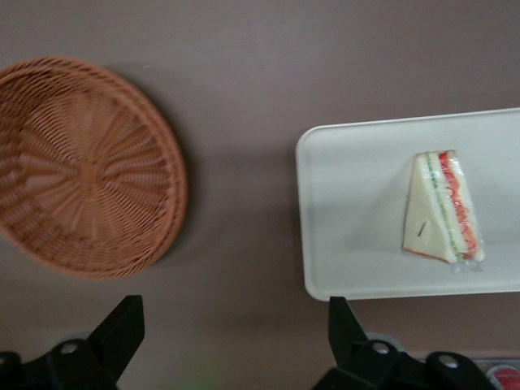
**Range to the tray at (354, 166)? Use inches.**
16.8 inches.

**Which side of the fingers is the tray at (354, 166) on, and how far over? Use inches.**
Right by 5.5 inches.

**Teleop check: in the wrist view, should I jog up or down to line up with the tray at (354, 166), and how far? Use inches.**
Up by 2.1 inches.

